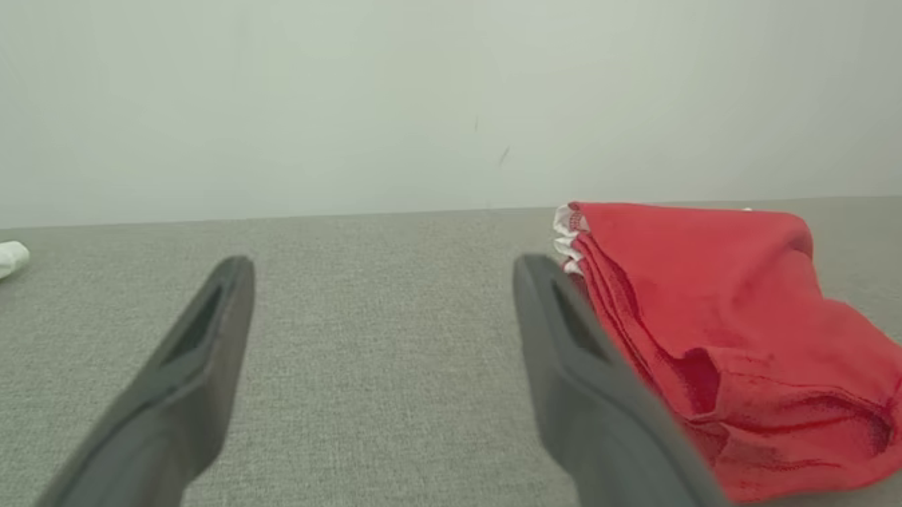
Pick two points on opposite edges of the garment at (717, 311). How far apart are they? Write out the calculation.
Physical span ≈ 17.0 cm
Opposite edges: (604, 203), (888, 475)
Span in the image = √((888 − 604)² + (475 − 203)²) = 393 px
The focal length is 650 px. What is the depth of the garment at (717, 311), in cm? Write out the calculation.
Depth = focal length × physical span ÷ span in the image = 650 × 17.0 ÷ 393 = 28.1 cm
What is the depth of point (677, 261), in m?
0.319
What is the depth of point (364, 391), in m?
0.313
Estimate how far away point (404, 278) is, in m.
0.412
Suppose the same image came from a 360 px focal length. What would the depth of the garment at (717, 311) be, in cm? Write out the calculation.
Depth = focal length × physical span ÷ span in the image = 360 × 17.0 ÷ 393 = 15.6 cm
